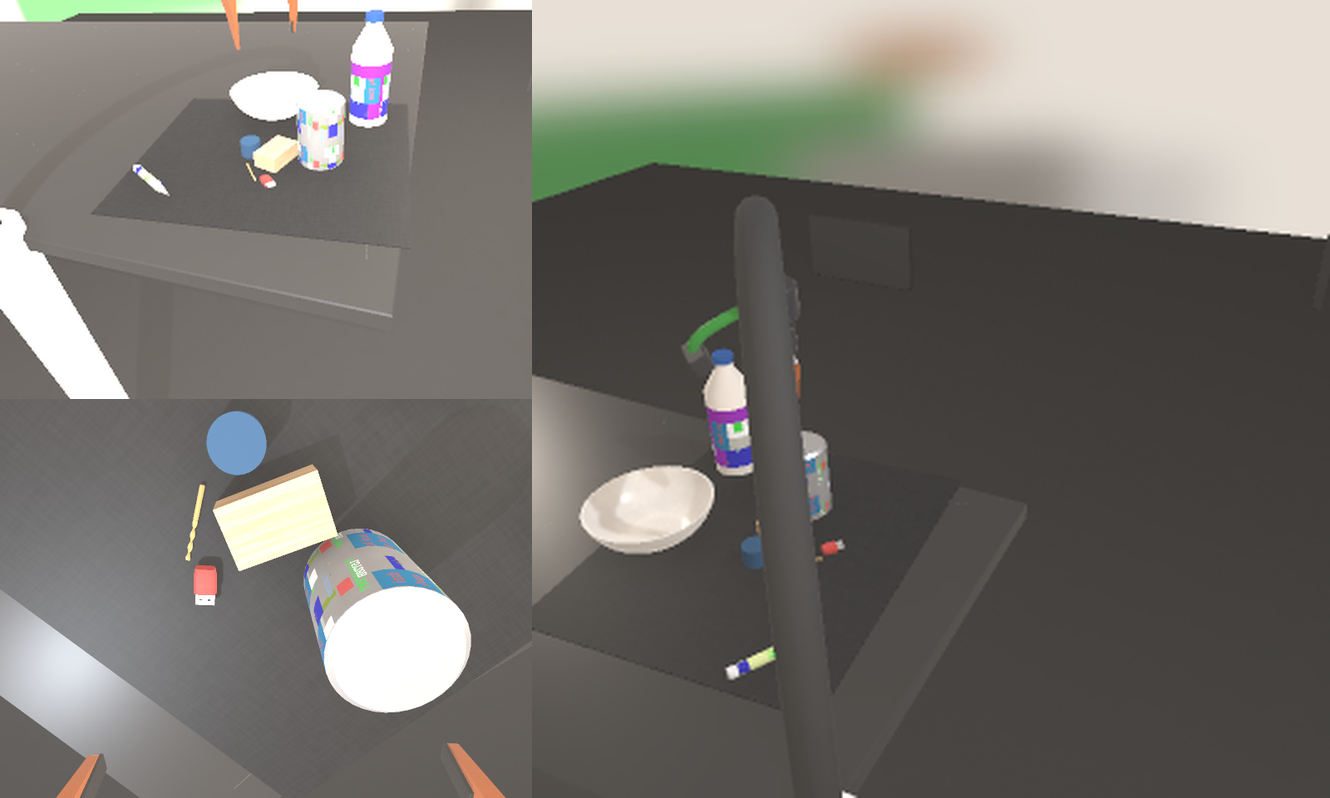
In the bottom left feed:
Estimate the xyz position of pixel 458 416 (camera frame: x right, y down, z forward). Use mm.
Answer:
(121, -114, 269)

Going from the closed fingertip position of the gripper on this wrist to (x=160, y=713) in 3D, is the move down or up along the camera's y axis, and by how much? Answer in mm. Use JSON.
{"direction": "down", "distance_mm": 57}

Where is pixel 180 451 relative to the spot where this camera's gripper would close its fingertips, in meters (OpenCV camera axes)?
(-0.056, -0.135, 0.163)

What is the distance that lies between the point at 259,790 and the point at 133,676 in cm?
16.5

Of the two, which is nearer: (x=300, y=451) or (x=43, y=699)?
(x=300, y=451)

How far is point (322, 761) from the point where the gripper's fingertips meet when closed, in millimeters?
301

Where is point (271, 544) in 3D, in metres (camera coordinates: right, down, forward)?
(0.003, -0.034, 0.274)

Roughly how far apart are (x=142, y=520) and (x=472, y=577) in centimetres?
24.1

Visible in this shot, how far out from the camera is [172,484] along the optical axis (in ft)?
0.926

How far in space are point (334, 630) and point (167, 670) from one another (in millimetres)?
180

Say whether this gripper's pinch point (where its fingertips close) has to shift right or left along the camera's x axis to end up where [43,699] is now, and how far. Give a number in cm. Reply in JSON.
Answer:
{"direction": "left", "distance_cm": 18.6}

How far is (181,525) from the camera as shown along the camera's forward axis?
294mm

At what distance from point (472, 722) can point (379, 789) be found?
1.418 feet

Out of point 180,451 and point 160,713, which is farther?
point 160,713

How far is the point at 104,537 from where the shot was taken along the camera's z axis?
0.296m

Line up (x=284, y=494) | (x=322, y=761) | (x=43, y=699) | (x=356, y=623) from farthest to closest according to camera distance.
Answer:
(x=322, y=761)
(x=43, y=699)
(x=284, y=494)
(x=356, y=623)

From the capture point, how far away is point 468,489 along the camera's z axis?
0.288 m

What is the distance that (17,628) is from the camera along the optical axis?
12.84 inches

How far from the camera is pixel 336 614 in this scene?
0.212 metres

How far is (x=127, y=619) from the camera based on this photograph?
32.3cm

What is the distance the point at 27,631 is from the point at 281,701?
0.207m

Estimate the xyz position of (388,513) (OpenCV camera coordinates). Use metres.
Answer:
(0.084, -0.058, 0.294)

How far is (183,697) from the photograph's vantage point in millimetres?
355

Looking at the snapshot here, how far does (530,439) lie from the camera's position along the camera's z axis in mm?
275

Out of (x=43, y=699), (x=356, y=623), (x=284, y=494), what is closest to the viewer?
(x=356, y=623)

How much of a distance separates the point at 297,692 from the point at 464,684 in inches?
5.46
